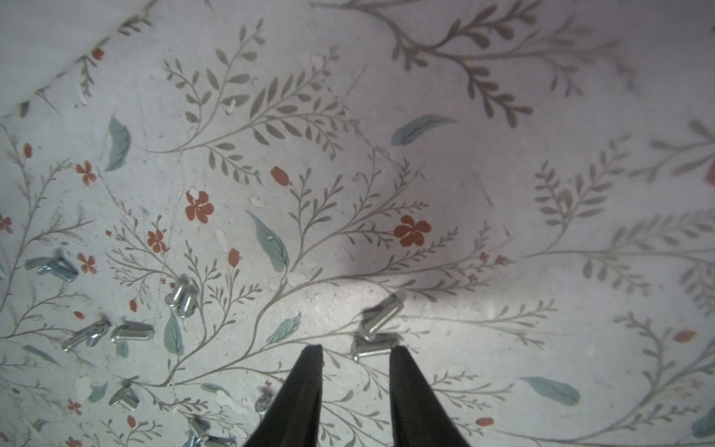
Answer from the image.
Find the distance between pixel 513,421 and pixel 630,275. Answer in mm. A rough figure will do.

83mm

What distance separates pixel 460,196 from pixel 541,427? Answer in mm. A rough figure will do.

116mm

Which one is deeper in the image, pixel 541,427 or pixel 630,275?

Pixel 541,427

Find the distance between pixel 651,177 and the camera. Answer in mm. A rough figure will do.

88mm

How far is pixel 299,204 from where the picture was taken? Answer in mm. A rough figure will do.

116mm

